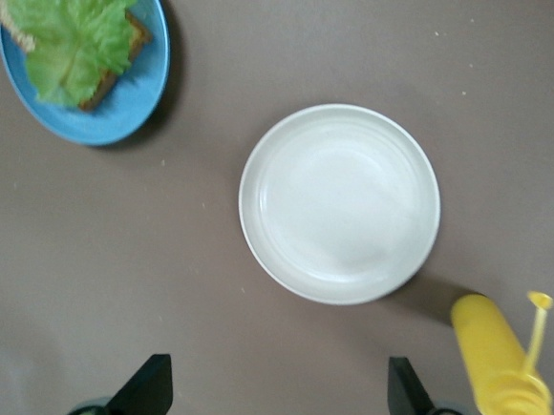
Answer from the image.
The beige plate at pixel (340, 202): how wide in cm?
19.8 cm

Distance of the blue plate at pixel (123, 114) from the lens in cm?
39.4 cm

Which one's nearer, the yellow squeeze bottle at pixel (497, 371) or the beige plate at pixel (340, 202)?
the yellow squeeze bottle

